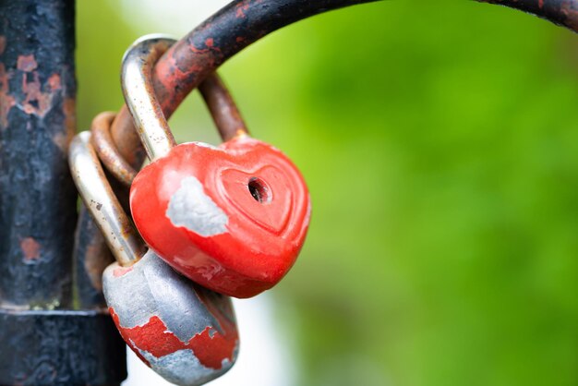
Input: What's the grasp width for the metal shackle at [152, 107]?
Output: 3.1cm.
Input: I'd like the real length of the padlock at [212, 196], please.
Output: 7.0cm.
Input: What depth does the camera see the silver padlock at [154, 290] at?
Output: 29.8cm.
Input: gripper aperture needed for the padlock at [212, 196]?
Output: 4.3cm.
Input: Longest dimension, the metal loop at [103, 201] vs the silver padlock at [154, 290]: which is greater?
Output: The silver padlock.
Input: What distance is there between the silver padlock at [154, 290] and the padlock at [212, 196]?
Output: 3.5cm.
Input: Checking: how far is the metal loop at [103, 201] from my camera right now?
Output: 31.4cm.
